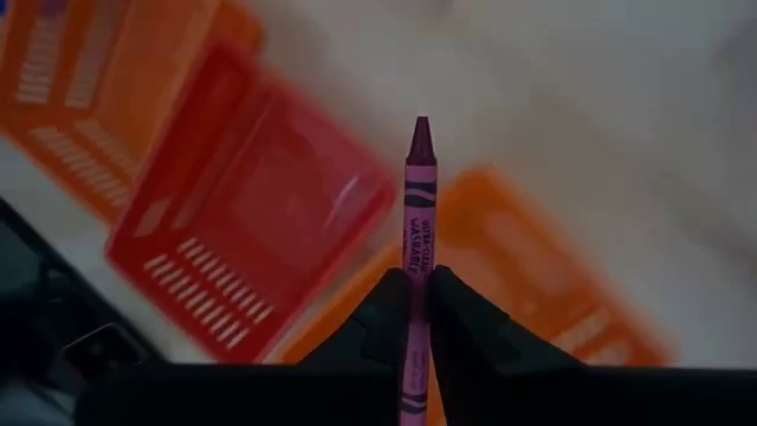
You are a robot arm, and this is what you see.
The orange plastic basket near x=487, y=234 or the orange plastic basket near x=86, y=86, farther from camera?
The orange plastic basket near x=86, y=86

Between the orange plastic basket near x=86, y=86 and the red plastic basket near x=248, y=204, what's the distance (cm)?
Approximately 14.0 cm

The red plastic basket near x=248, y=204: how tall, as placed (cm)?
Approximately 5.4 cm

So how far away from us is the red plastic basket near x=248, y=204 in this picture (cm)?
Approximately 24.8 cm

